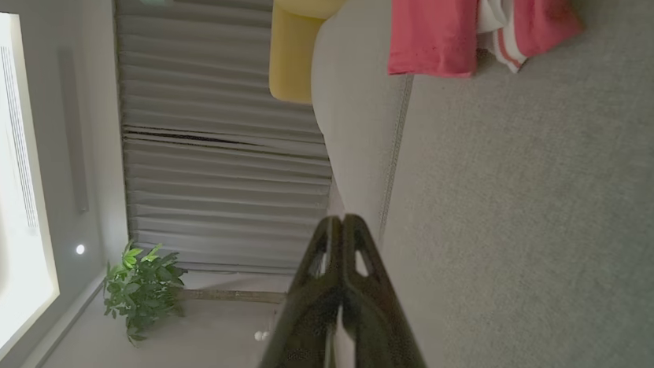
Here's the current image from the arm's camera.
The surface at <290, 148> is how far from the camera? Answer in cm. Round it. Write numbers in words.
Three hundred eighty-two centimetres

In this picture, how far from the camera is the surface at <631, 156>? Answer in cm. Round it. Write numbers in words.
Thirteen centimetres

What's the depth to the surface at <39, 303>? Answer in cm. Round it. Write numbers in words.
Three hundred eleven centimetres

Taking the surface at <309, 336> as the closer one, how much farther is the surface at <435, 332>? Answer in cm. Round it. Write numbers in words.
Nineteen centimetres

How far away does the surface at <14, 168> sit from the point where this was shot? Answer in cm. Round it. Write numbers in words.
Two hundred seventy-five centimetres

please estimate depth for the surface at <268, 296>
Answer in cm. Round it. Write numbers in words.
Three hundred sixty centimetres

